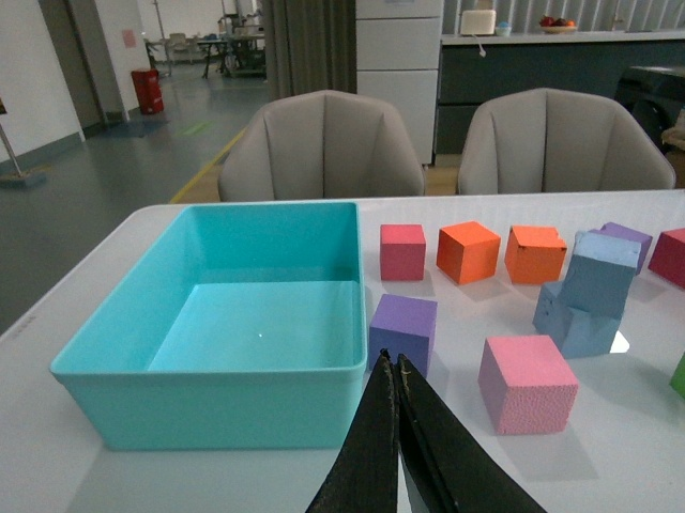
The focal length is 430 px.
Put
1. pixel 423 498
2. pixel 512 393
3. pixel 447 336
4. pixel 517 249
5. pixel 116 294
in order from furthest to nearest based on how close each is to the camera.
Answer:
pixel 517 249
pixel 447 336
pixel 116 294
pixel 512 393
pixel 423 498

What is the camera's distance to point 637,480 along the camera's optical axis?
1.098 feet

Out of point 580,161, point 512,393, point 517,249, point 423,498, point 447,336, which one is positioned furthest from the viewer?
point 580,161

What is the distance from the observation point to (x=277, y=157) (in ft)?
3.40

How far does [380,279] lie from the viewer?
595mm

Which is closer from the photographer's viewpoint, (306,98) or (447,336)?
(447,336)

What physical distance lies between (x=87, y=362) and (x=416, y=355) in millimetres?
287

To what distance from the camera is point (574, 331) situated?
0.43 m

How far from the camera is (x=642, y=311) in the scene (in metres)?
0.52

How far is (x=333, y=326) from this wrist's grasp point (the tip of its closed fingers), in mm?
408

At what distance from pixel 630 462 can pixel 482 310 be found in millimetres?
221

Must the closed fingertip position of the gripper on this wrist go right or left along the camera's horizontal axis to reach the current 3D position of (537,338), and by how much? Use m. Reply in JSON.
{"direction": "right", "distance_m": 0.169}

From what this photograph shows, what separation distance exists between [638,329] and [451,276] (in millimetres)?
225

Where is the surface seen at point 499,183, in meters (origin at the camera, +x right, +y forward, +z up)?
(0.382, 1.036, 0.194)

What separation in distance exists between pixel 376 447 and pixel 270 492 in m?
0.31

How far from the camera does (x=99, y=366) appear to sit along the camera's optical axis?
365mm

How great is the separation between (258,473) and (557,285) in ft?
1.17

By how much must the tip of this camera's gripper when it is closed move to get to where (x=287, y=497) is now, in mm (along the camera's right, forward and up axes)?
(-52, 229, -162)

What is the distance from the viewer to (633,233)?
562mm

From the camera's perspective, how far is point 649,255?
2.043ft

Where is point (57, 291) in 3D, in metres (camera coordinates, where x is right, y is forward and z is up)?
(-0.401, 0.595, -0.040)

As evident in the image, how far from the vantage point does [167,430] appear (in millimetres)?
344

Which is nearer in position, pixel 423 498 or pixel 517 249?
pixel 423 498

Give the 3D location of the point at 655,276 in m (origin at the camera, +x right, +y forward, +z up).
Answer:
(0.432, 0.582, -0.019)

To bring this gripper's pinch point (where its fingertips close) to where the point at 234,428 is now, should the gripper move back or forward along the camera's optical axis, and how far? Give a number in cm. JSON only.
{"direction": "forward", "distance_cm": 24.1}

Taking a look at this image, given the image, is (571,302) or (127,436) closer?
(127,436)

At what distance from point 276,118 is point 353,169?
0.722ft
